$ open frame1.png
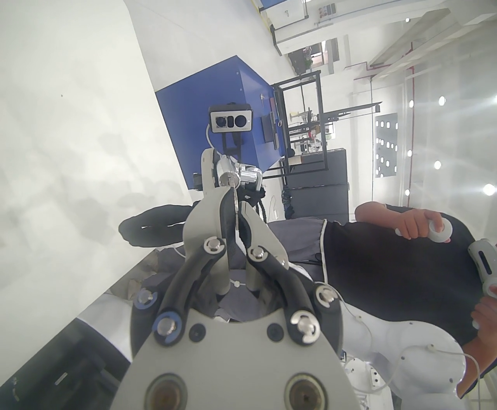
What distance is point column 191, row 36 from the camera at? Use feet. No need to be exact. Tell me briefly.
The camera is 6 feet from point column 191, row 36.
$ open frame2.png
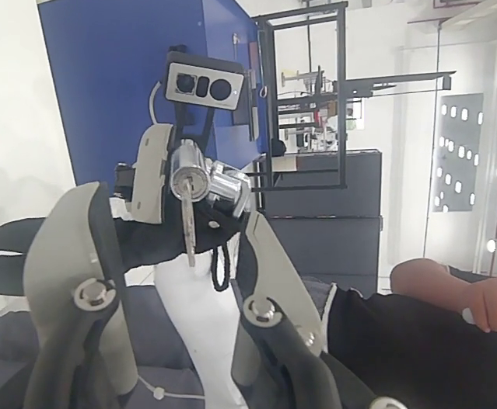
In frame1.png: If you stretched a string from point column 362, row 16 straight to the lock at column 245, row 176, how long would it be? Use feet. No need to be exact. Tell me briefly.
22 feet or so.
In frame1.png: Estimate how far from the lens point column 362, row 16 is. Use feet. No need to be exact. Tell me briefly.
The camera is 13 feet from point column 362, row 16.
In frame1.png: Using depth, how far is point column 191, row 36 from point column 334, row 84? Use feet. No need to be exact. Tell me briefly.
That's roughly 19 feet.
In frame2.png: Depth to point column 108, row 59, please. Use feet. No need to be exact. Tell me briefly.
Looks like 2 feet.
